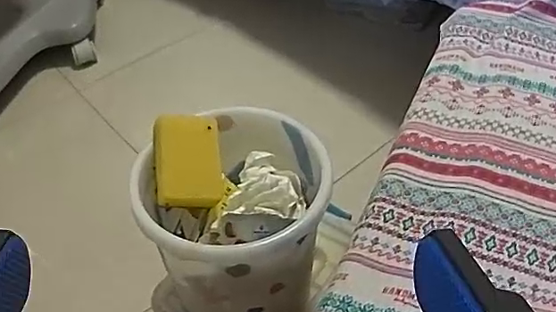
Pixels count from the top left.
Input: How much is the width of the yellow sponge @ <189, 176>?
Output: The width of the yellow sponge @ <189, 176> is 2.5in.
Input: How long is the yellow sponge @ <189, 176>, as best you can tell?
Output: The longest side of the yellow sponge @ <189, 176> is approximately 3.7in.
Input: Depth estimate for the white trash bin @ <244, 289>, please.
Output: From the lens, the white trash bin @ <244, 289> is about 18.8in away.
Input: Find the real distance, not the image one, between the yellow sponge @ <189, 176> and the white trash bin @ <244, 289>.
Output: Taking depth into account, the yellow sponge @ <189, 176> and the white trash bin @ <244, 289> are 4.6in apart.
